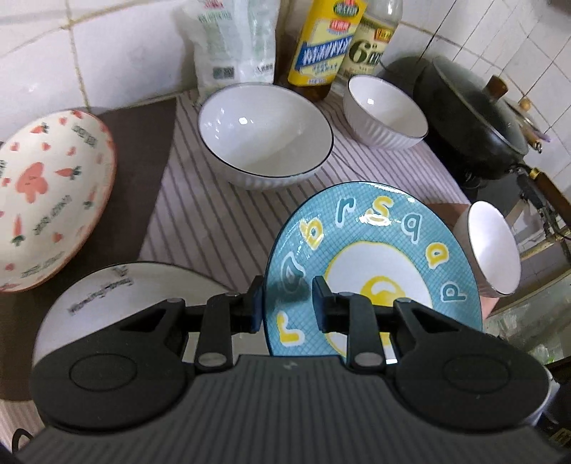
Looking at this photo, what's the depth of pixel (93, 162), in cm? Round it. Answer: 21
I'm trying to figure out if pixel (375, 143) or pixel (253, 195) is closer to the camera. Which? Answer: pixel (253, 195)
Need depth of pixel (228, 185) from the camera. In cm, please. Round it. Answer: 25
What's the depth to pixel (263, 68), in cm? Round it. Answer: 28
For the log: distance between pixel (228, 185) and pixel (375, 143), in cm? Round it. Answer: 18
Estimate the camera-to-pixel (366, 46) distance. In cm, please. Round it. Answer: 29
